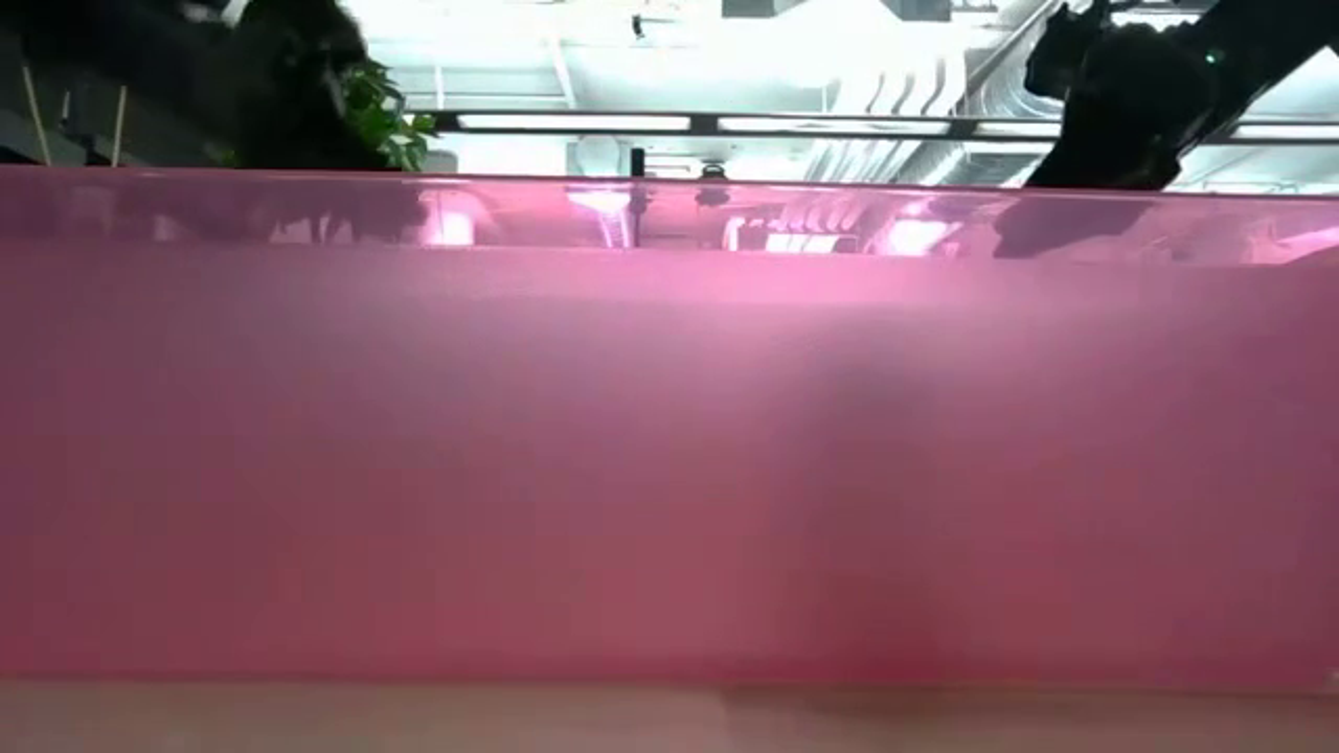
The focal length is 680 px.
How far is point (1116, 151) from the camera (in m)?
0.364
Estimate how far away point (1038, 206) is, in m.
0.388
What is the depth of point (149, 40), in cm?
37.4
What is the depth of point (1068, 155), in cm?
38.0
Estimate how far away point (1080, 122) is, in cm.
37.1
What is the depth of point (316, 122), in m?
0.382
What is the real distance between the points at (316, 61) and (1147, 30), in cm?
45.8
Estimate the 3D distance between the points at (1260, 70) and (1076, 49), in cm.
9.0
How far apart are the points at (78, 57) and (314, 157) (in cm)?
14.7
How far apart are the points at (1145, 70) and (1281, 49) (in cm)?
11.0
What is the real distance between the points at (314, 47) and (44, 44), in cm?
13.4
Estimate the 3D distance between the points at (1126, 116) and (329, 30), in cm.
44.4
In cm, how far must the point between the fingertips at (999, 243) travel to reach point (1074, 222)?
5.9
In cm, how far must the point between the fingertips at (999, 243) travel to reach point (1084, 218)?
6.5
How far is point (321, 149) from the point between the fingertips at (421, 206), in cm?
6.7
